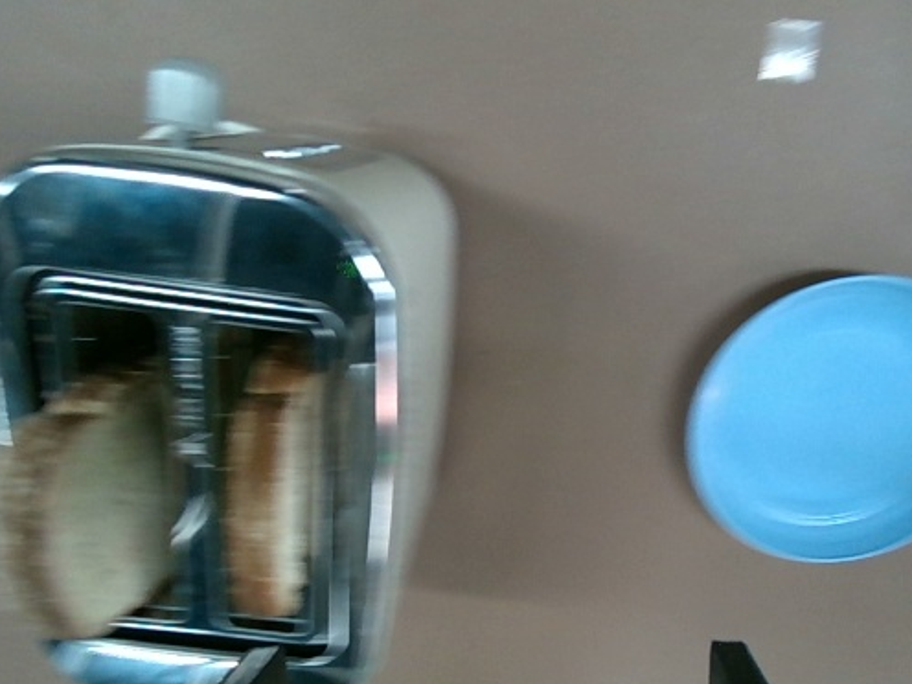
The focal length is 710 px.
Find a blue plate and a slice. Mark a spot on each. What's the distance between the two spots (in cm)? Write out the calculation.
Blue plate: pixel (850, 416), depth ≈ 46.2 cm
Slice: pixel (78, 501), depth ≈ 24.9 cm
Difference in the image plane ≈ 36.3 cm
Depth difference = 46.2 - 24.9 = 21.3 cm
Total distance = √(difference in the image plane² + depth difference²) = √(36.3² + 21.3²) = 42.1 cm
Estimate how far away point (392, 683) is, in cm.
54.9
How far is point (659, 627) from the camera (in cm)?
53.2
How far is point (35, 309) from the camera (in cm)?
25.3
